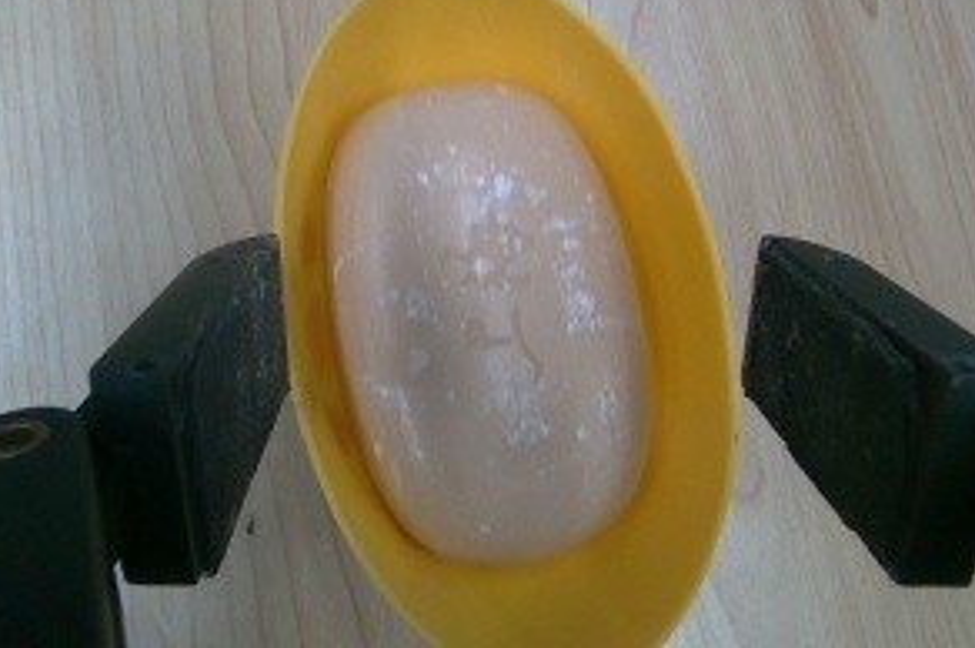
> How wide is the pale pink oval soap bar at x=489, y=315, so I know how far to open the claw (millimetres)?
54
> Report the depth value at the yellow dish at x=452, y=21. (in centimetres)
13.9
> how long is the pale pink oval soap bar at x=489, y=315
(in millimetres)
85
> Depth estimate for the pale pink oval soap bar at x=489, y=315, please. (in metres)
0.126
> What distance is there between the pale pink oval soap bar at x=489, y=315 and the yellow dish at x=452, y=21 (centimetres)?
5.7
